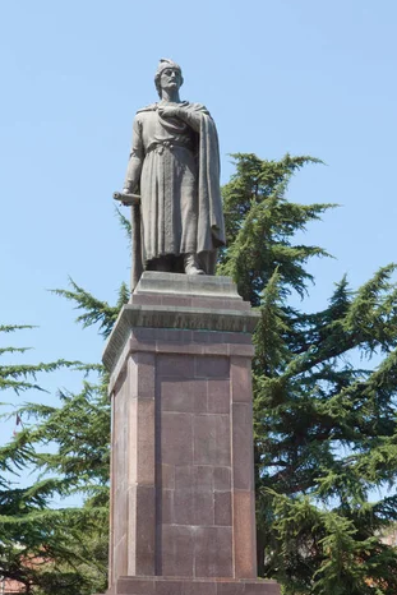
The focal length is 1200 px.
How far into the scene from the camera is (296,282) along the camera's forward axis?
2655 centimetres

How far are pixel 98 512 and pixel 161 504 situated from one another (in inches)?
414

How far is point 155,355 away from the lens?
40.5 ft

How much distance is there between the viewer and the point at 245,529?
465 inches

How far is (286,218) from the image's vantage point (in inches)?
1044

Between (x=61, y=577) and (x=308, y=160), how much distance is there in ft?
35.2

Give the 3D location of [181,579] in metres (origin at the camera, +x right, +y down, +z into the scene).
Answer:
(-0.16, 2.66, 11.38)

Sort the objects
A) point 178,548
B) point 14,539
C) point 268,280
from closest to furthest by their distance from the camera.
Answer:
point 178,548
point 14,539
point 268,280

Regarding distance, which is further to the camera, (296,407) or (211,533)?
(296,407)

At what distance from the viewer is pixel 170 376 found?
12320mm

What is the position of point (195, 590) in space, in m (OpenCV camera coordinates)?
(-0.02, 2.76, 11.34)

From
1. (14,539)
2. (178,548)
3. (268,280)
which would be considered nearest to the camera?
(178,548)

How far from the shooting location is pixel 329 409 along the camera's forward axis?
23.7 meters

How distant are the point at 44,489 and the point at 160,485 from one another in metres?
11.1

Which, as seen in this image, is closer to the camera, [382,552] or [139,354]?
[139,354]

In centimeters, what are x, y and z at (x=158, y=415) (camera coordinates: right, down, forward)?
(-40, 119, 1211)

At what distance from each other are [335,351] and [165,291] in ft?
44.0

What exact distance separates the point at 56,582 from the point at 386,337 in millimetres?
8459

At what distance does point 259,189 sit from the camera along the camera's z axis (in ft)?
88.7

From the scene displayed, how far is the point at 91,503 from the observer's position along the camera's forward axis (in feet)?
76.5

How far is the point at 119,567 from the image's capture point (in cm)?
1223

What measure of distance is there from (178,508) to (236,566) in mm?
790

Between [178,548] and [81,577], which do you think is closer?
[178,548]
